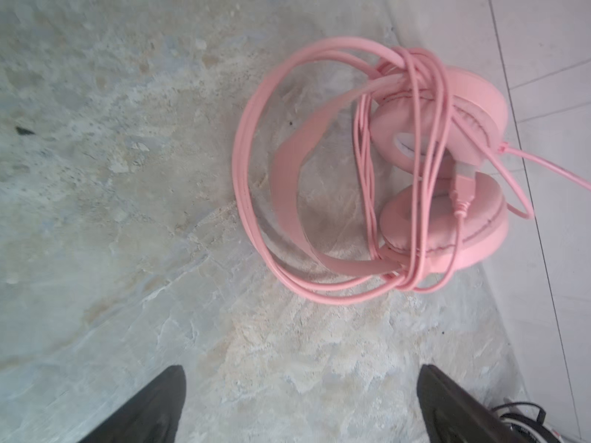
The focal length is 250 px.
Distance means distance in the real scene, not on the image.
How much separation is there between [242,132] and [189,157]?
3.6cm

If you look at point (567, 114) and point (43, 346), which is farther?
point (567, 114)

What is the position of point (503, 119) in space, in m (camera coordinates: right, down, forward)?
(0.153, -0.069, 0.181)

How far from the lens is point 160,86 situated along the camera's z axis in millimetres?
153

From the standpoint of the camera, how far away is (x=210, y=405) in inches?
6.58

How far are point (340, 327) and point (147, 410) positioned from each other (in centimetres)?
18.9

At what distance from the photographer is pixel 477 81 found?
0.17 metres

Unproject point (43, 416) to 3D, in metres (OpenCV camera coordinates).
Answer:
(-0.128, 0.093, 0.123)

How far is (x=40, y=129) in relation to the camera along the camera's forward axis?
4.96 inches

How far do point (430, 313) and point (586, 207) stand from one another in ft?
0.70

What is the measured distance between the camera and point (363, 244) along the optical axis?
24.6 cm

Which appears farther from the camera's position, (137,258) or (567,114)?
(567,114)

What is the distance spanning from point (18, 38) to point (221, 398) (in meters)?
0.22

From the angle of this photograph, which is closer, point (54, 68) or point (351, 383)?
point (54, 68)

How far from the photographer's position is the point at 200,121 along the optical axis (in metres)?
0.17

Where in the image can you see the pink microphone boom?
(573, 176)

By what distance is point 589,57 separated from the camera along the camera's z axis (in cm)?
21.7

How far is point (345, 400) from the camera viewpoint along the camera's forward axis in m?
0.24
